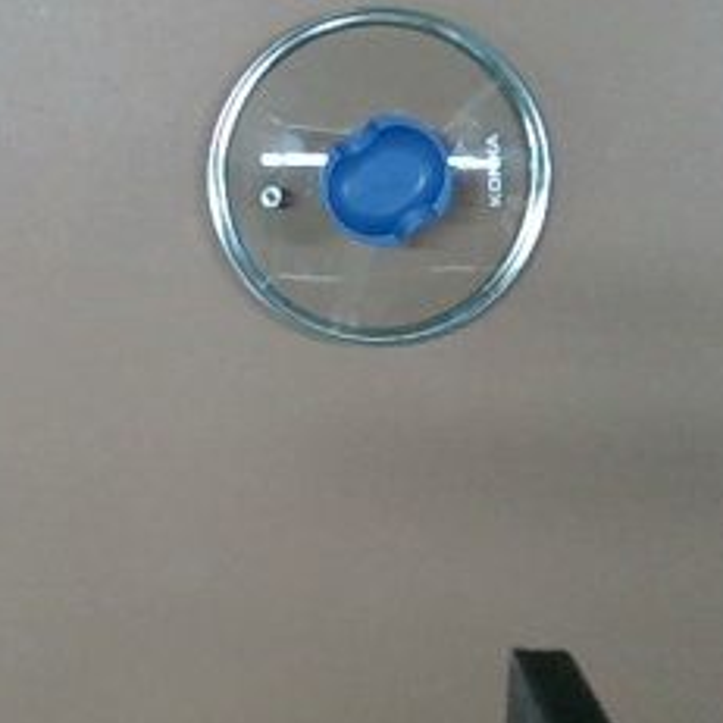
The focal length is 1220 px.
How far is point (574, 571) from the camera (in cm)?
64.0
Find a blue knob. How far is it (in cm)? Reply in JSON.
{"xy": [389, 183], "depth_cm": 57.5}
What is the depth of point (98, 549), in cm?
65.1
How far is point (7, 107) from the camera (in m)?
0.63
